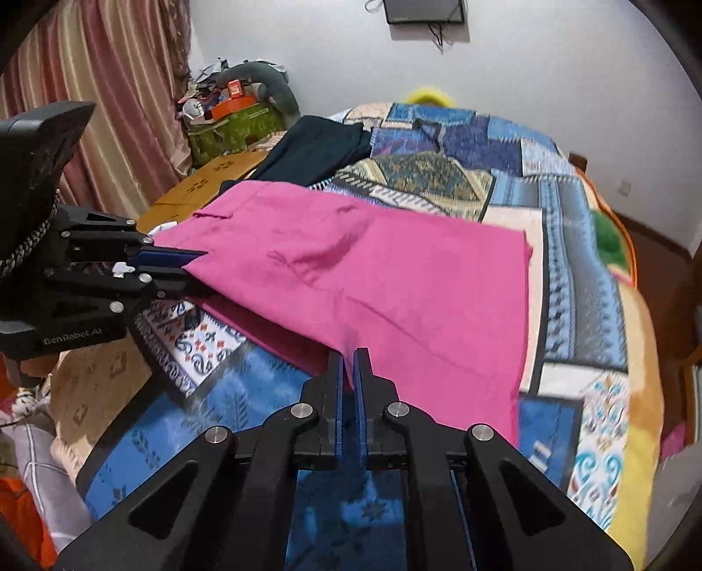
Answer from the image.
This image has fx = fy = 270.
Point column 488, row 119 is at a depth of 55.6 centimetres.
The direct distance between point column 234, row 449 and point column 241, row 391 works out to 6.6 centimetres.
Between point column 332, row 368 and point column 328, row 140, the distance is 53.5 centimetres.
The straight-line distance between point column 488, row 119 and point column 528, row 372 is 71.3 centimetres.
